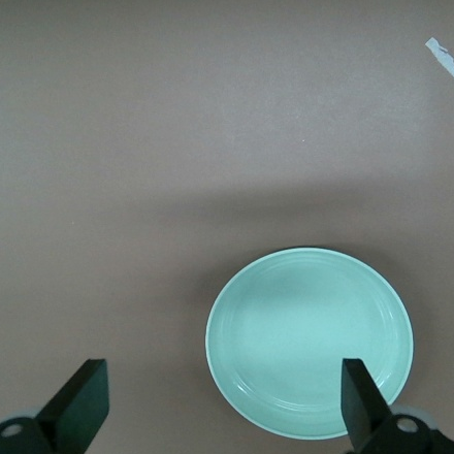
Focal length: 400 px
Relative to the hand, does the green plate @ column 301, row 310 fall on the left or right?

From what I can see, right.

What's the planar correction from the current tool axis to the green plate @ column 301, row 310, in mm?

You'd move 61 mm to the right and 51 mm down.

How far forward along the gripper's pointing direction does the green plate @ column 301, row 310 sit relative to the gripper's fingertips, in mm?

Around 232 mm to go.

